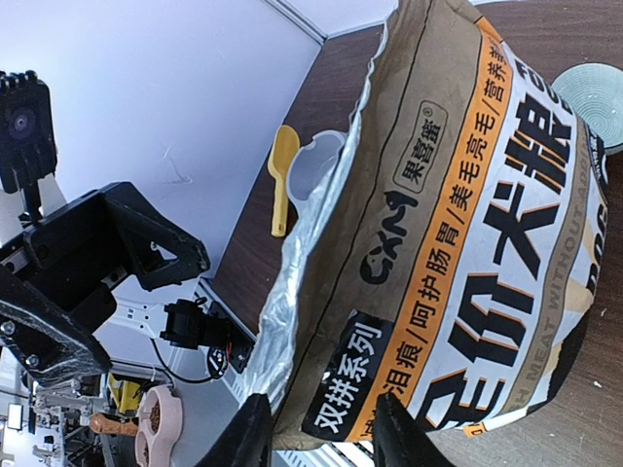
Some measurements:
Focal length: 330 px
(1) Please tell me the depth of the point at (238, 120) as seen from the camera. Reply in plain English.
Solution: Roughly 76 centimetres from the viewpoint.
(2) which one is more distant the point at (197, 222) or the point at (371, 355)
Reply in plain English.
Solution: The point at (197, 222) lies farther out.
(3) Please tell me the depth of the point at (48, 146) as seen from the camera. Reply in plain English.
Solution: Somewhere near 12 centimetres.
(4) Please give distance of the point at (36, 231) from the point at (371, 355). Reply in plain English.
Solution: About 17 centimetres apart.
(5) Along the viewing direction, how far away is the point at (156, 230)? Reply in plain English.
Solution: Somewhere near 15 centimetres.
